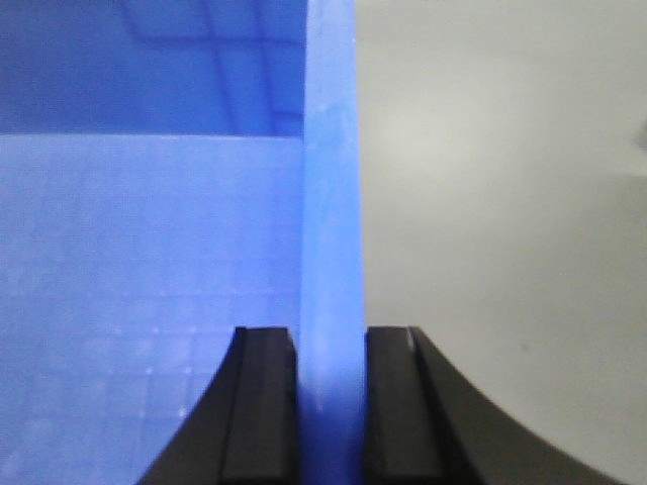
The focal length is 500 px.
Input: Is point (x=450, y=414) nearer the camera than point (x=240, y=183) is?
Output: Yes.
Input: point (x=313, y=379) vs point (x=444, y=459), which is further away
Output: Point (x=313, y=379).
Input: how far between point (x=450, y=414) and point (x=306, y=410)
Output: 1.3 inches.
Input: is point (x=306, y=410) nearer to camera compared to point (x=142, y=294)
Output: Yes.
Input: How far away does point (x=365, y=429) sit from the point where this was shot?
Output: 4.0 inches.
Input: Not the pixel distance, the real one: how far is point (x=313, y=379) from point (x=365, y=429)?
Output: 0.6 inches.
